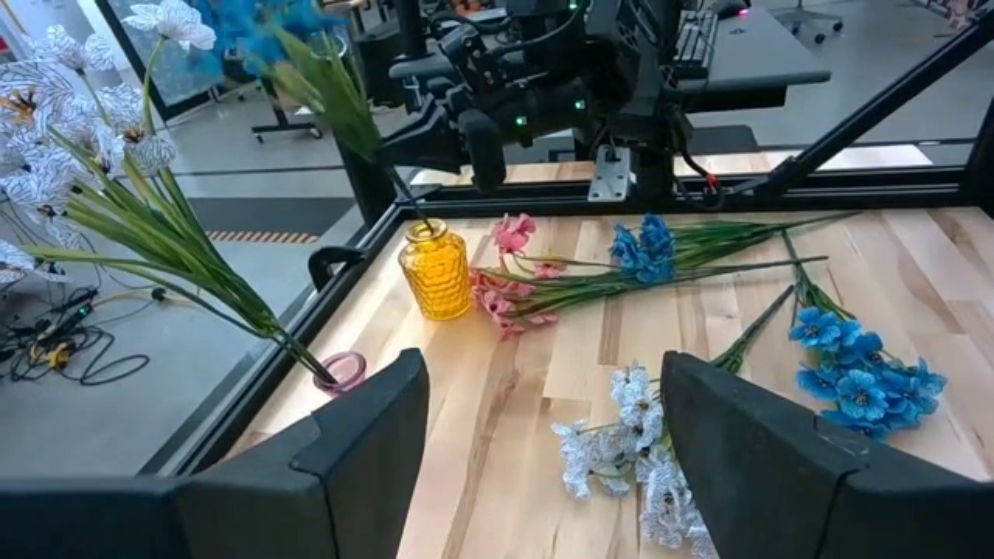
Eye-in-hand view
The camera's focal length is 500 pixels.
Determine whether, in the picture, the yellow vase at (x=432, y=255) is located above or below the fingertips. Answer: Above
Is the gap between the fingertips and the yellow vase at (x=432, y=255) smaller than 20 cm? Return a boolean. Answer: False
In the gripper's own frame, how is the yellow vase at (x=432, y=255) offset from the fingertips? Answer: 8.2 cm left, then 9.3 cm down, then 40.0 cm forward
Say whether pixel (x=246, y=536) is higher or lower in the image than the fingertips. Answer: Lower
